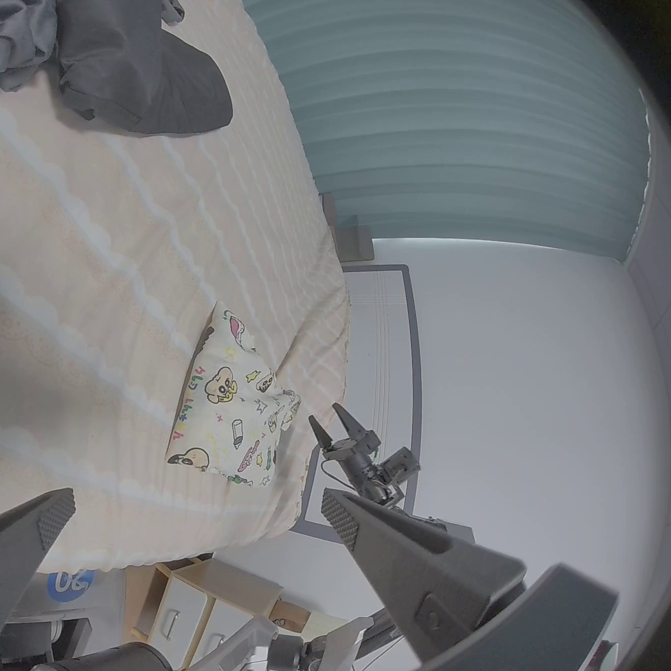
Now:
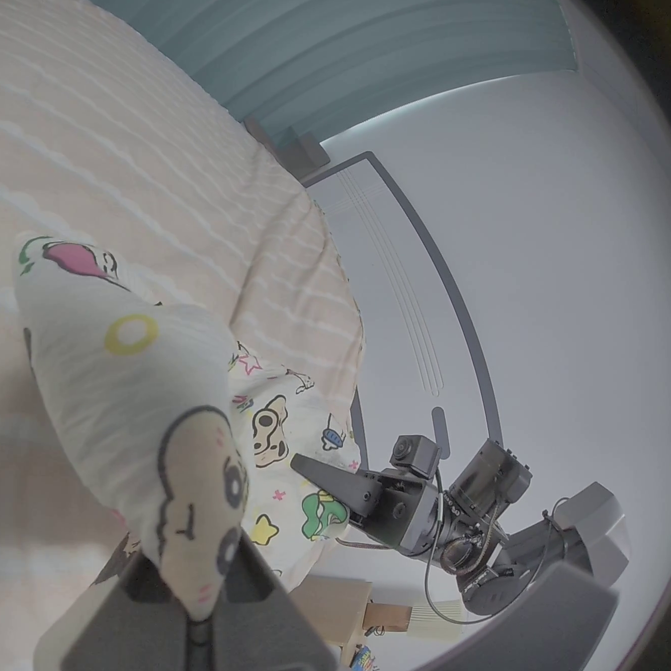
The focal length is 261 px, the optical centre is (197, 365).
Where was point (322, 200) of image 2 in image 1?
[353, 289]
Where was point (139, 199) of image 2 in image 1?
[271, 288]
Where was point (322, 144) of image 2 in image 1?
[373, 241]
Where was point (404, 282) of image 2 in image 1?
[385, 377]
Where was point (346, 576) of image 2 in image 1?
[266, 576]
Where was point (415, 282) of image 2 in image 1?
[393, 380]
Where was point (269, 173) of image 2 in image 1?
[327, 263]
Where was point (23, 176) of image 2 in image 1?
[244, 267]
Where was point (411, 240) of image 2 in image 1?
[404, 348]
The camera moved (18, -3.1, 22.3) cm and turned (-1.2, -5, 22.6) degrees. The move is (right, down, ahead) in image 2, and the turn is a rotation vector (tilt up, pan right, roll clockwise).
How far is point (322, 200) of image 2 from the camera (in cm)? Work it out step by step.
Match in image 1: (353, 289)
Lens distortion: too large to triangulate
Depth ≈ 103.4 cm
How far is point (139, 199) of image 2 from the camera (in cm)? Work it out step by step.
Match in image 1: (271, 288)
Lens distortion: too large to triangulate
Depth ≈ 25.5 cm
